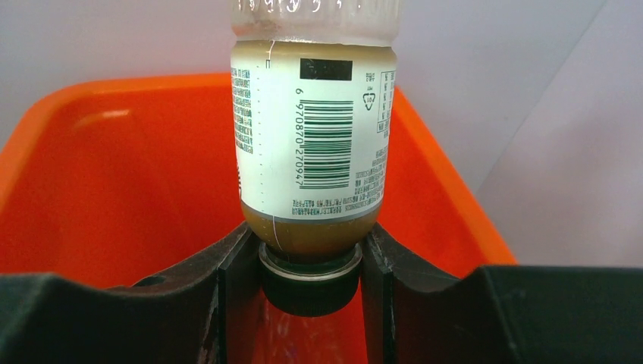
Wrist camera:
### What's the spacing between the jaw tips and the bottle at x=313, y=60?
Looks like 8.5 centimeters.

